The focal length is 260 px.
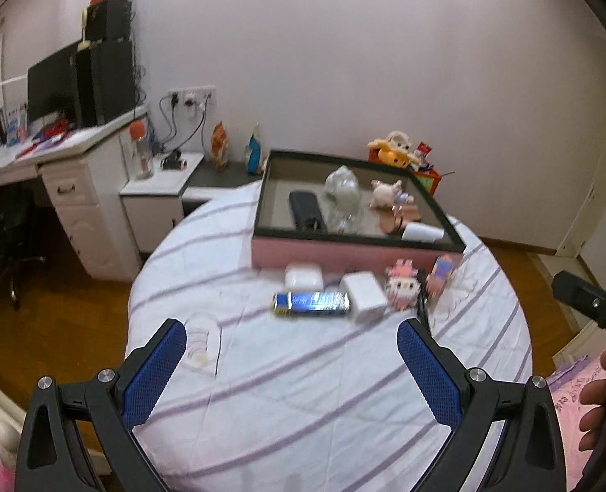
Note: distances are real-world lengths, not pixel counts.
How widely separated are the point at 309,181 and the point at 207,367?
1.207 feet

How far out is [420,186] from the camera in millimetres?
426

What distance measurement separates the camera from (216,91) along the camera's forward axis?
991 mm

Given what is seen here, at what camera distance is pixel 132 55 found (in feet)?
2.494

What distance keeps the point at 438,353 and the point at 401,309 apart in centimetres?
21.5

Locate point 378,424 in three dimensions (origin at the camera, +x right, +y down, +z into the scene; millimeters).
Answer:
(69, 157, 179)

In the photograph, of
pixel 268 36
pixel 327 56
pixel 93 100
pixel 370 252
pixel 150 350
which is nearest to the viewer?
pixel 150 350

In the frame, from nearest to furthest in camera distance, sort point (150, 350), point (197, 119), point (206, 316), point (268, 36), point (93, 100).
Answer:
point (150, 350) < point (206, 316) < point (93, 100) < point (268, 36) < point (197, 119)

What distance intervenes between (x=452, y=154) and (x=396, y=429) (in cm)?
149.3

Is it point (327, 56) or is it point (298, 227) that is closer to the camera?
point (298, 227)

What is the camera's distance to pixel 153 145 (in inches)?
42.83

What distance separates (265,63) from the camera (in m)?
0.925

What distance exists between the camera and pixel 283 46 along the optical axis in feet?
2.862

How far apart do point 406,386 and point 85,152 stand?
1079 millimetres

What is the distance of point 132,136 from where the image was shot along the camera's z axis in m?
0.805

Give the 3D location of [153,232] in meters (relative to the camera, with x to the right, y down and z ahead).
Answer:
(-0.691, -0.065, 1.036)

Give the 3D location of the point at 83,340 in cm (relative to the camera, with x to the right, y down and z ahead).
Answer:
(-98.7, 43.3, 77.8)

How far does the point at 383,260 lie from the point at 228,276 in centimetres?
18.6

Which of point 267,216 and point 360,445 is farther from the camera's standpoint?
point 267,216

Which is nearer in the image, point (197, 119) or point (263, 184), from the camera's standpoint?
point (263, 184)

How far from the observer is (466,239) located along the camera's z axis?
16.13 inches

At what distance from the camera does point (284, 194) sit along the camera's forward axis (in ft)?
1.414

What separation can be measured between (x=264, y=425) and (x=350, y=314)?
0.149 metres
